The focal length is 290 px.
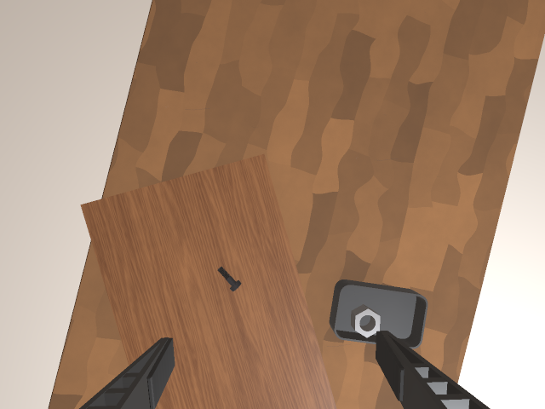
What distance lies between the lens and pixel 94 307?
1.223 feet

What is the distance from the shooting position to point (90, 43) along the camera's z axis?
3.494ft

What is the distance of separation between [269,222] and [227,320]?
0.137 metres

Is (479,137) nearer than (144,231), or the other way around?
(144,231)

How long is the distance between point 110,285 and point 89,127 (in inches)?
36.08

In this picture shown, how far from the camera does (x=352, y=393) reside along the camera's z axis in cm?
39.3

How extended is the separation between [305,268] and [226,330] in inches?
5.04

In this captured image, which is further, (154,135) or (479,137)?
(479,137)

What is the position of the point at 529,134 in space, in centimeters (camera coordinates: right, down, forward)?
(101.3, -27.7, 116.3)

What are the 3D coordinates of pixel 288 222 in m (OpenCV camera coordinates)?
(0.021, 0.024, 0.386)

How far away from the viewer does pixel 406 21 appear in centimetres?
39.2

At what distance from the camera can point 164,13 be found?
0.374 m

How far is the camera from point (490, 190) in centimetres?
40.1

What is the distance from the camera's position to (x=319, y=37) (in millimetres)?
386

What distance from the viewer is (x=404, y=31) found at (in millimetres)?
392

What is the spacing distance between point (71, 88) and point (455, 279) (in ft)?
4.217
